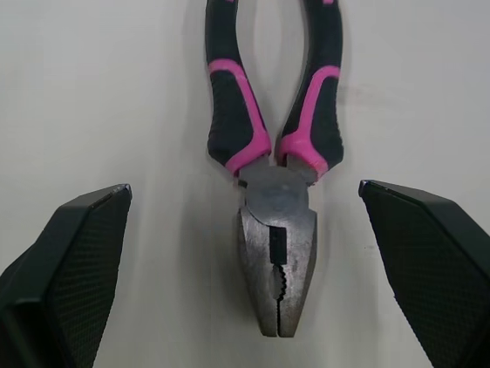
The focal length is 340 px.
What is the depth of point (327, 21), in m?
0.14
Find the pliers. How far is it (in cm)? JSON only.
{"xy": [277, 226], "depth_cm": 11.2}
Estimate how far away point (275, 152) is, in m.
0.13
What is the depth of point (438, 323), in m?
0.07
